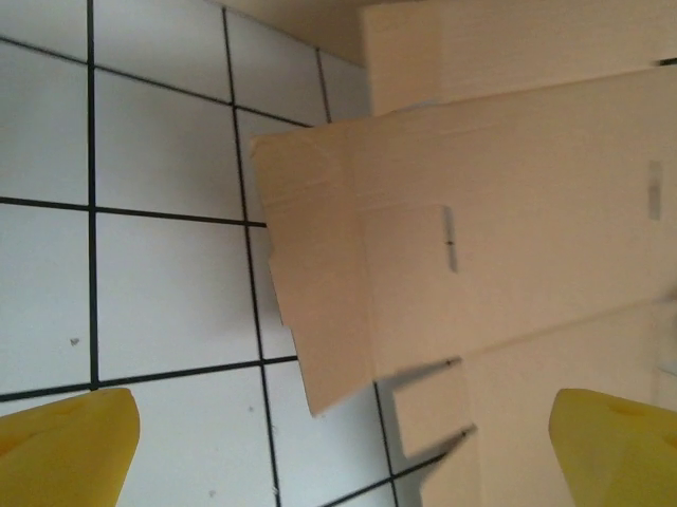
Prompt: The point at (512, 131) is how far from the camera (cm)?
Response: 23.3

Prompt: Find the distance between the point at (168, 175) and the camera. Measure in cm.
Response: 27.9

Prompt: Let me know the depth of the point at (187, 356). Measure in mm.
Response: 252

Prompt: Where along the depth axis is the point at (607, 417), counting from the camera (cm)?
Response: 7.6

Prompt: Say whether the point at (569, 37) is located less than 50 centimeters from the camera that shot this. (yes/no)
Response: yes

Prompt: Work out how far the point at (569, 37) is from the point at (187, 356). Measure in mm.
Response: 284

